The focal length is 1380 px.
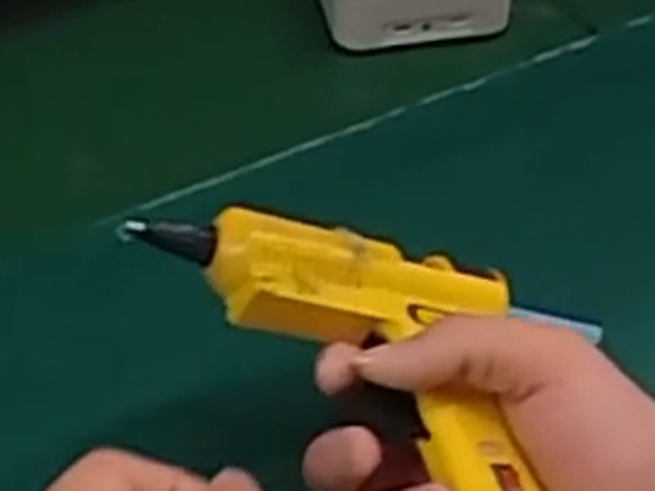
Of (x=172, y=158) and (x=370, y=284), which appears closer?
(x=370, y=284)

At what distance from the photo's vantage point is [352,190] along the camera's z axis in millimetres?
651

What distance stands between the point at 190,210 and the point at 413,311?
17.3 centimetres

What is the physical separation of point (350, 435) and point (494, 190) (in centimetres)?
24.1

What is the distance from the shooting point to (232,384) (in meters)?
0.532

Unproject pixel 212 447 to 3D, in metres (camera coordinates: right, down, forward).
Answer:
(-0.044, 0.076, 0.532)

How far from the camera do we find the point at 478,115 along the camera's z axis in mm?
667

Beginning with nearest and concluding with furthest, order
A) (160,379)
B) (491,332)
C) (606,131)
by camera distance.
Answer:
(491,332) < (160,379) < (606,131)

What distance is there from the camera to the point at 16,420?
0.553m

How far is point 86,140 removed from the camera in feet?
2.274

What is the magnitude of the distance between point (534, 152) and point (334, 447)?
25.3 centimetres

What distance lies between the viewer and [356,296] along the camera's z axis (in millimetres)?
474

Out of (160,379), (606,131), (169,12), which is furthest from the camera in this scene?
(169,12)

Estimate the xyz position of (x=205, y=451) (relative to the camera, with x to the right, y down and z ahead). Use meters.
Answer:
(-0.046, 0.078, 0.533)

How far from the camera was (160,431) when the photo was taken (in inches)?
21.24

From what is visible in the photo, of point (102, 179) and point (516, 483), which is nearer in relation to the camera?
point (516, 483)

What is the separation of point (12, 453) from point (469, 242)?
0.240 meters

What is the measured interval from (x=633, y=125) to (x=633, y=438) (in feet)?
0.824

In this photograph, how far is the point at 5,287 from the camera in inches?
22.93

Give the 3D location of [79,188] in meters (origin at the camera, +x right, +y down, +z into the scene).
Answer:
(-0.125, -0.029, 0.695)

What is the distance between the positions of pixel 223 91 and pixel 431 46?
0.374 ft

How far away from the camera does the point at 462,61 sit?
733mm

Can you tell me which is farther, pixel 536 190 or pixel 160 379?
pixel 536 190
